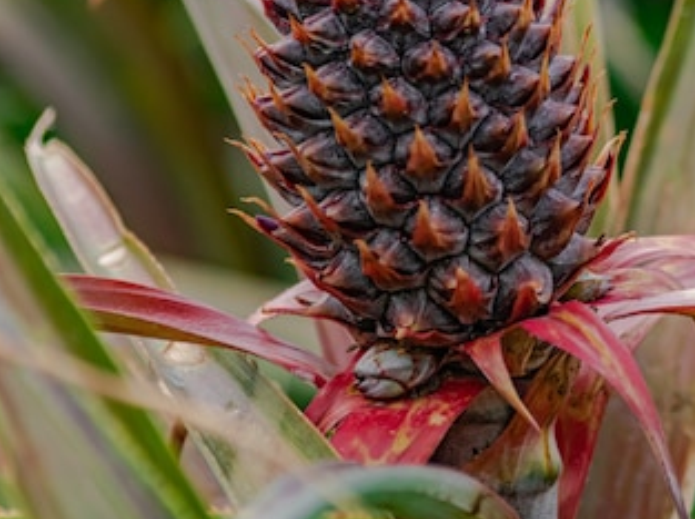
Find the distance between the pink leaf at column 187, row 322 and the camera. 23.4 inches.
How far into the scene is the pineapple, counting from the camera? 23.4 inches.
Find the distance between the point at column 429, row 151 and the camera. 23.1 inches.
